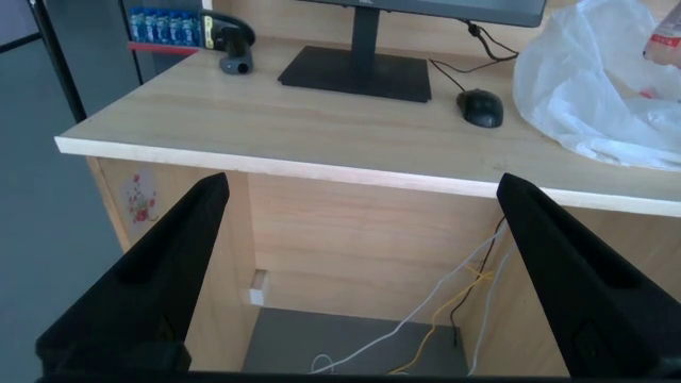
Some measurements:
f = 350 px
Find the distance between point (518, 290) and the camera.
88.9cm
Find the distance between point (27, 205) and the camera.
158.8cm
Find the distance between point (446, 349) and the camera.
116.5cm
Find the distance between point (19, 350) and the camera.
114.7cm
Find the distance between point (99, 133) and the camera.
35.6cm
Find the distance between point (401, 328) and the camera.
120.6cm
